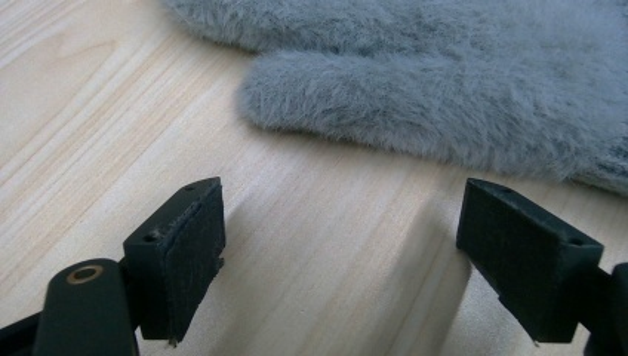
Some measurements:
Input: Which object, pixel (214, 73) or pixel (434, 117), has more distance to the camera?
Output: pixel (214, 73)
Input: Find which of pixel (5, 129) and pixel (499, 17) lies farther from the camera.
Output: pixel (5, 129)
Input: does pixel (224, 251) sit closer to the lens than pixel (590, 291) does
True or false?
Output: false
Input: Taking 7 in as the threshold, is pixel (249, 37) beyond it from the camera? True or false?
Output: false
